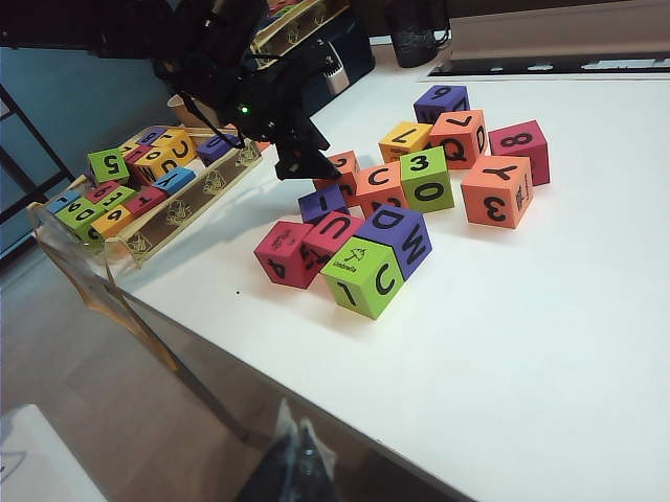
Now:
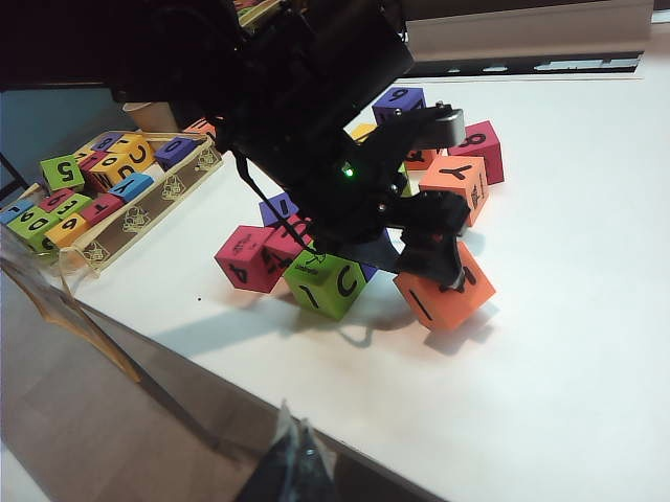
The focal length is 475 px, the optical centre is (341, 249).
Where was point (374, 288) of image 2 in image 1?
[411, 287]
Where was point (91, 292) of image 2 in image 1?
[134, 281]
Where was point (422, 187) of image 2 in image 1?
[464, 187]
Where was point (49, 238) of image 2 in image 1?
[95, 229]
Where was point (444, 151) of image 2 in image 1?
[487, 150]
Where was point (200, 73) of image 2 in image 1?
moved
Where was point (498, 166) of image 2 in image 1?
[544, 167]
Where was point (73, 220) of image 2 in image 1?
[118, 211]
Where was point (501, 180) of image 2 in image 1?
[547, 181]
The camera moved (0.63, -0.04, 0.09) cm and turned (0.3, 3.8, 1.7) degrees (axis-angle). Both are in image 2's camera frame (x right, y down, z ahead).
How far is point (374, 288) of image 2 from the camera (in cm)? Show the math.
In image 1: (411, 287)
Lens distortion: small
With the camera's turn undone = (411, 287) rotated by (-0.3, -3.8, -1.7) degrees = (380, 288)
Parallax in x = 380 - 374 = 6 px, too small to triangulate
Depth by eye ≈ 46.4 cm
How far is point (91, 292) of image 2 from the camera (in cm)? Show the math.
In image 1: (134, 281)
Lens distortion: small
With the camera's turn undone = (134, 281) rotated by (-0.3, -3.8, -1.7) degrees = (96, 291)
Parallax in x = 96 - 91 = 5 px, too small to triangulate
Depth by eye ≈ 61.8 cm
